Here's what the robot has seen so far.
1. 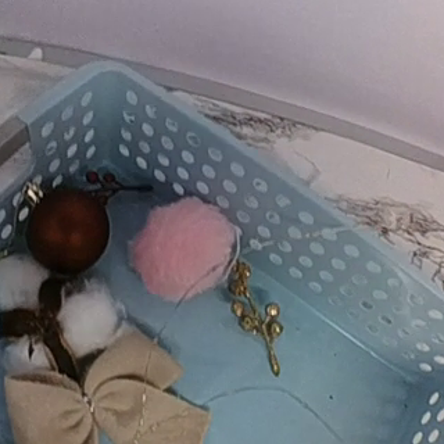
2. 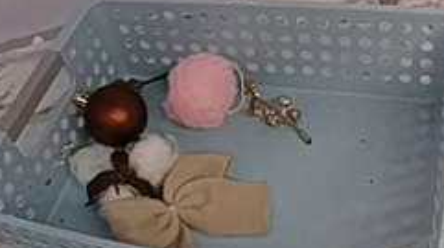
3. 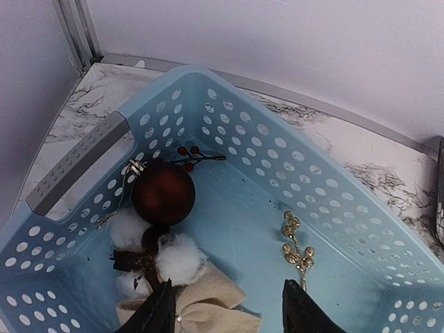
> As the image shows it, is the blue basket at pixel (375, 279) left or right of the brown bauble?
Right
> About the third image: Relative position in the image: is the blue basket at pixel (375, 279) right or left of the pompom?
Right
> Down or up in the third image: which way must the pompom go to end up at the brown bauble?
Up
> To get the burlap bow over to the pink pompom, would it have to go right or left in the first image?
Right
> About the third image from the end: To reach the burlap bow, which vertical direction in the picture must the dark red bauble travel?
Down
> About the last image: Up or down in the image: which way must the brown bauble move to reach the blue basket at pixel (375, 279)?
Down
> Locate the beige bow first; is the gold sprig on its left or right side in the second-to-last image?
Right
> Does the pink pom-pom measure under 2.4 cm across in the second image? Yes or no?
No
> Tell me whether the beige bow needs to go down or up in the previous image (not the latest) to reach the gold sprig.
Up
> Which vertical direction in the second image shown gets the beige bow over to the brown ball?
Up
